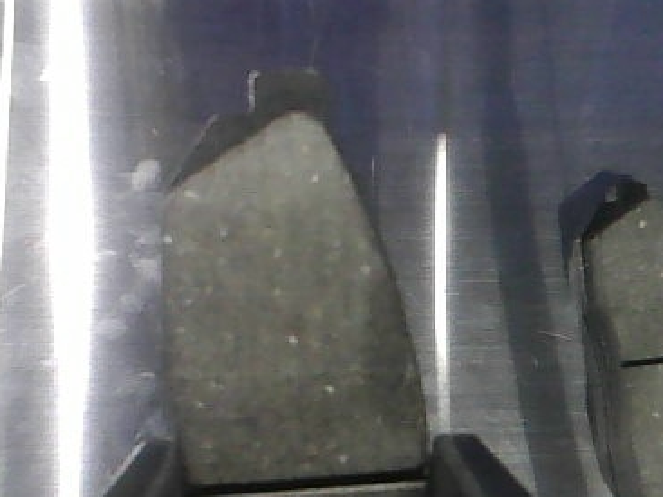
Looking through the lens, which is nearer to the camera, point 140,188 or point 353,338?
point 353,338

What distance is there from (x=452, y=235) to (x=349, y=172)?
15.2 centimetres

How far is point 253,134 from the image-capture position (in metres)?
0.129

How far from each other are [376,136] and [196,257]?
6.64 inches

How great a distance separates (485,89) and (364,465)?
19.4 centimetres

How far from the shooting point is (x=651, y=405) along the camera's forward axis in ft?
0.841

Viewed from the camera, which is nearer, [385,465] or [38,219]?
[385,465]

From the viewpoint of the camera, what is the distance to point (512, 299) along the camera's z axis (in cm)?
27.1

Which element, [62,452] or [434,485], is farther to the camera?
[62,452]

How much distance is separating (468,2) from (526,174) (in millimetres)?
62

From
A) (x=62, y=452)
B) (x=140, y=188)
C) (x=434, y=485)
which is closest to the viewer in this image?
(x=434, y=485)

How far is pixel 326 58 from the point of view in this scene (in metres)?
0.292

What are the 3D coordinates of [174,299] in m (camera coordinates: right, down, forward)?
(-0.021, 0.007, 0.122)

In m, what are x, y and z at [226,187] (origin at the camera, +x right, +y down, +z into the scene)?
(-0.015, -0.009, 0.126)

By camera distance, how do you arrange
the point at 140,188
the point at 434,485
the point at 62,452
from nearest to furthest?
the point at 434,485, the point at 62,452, the point at 140,188

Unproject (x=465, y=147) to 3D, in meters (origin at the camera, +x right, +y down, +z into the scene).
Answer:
(0.042, -0.032, 0.284)

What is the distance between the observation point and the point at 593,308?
0.268m

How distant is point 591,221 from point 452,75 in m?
0.064

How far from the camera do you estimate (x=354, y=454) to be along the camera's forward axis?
0.120 m

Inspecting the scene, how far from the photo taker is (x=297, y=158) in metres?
0.127

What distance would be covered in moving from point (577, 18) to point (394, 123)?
7.2 cm

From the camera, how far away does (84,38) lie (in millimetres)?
289

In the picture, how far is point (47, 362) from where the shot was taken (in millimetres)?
257
